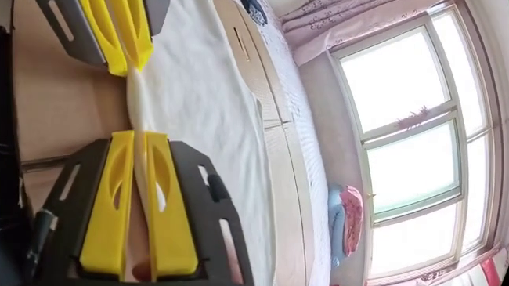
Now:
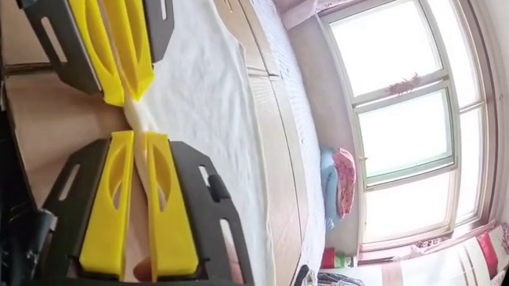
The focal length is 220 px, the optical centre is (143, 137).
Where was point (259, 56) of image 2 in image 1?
[273, 104]
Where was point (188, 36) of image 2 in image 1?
[208, 103]
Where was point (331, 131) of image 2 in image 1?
[340, 168]
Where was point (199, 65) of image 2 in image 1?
[217, 134]
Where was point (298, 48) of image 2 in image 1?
[309, 84]
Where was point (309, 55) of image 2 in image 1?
[319, 92]
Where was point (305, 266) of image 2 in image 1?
out of view
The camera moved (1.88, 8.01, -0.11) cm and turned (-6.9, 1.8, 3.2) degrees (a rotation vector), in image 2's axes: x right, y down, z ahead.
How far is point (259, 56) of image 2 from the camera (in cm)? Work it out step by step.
In image 1: (273, 104)
Lens distortion: too large to triangulate
Estimated depth: about 86.9 cm
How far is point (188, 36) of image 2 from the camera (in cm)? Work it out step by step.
In image 1: (208, 103)
Lens distortion: too large to triangulate
Estimated depth: about 41.7 cm
